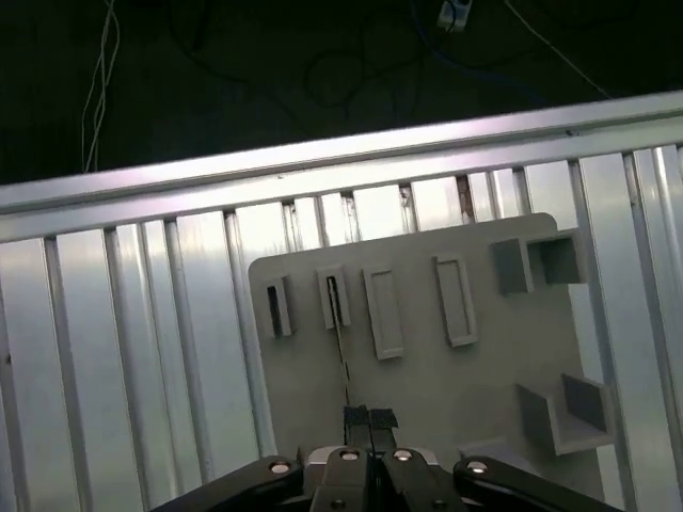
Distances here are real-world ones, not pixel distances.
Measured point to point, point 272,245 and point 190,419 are 12.7 centimeters apart.
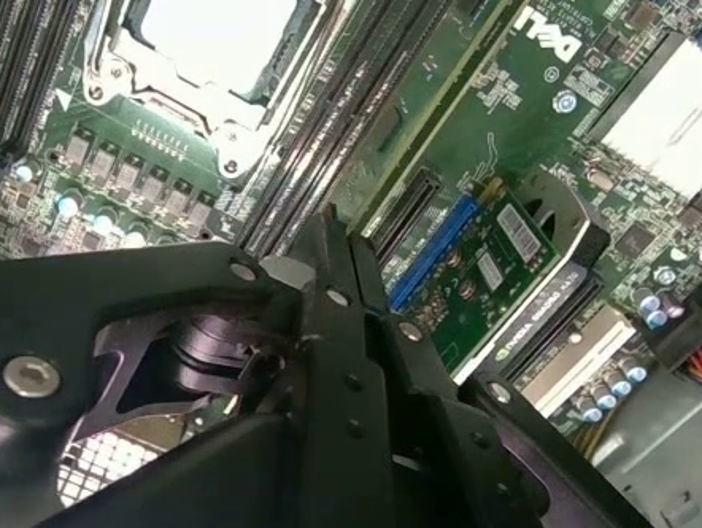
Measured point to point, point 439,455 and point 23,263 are 6.7 centimeters apart.
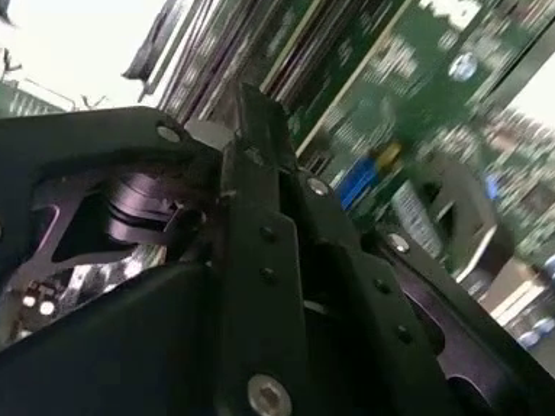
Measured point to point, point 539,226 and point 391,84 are 9.1 centimeters apart.
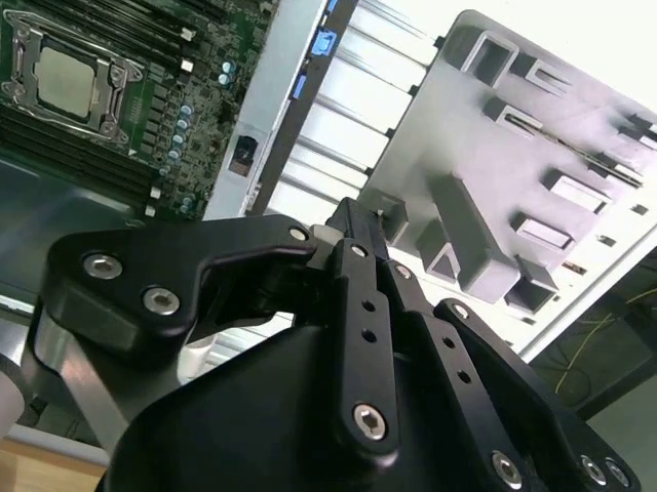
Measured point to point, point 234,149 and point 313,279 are 10.0 centimeters apart.
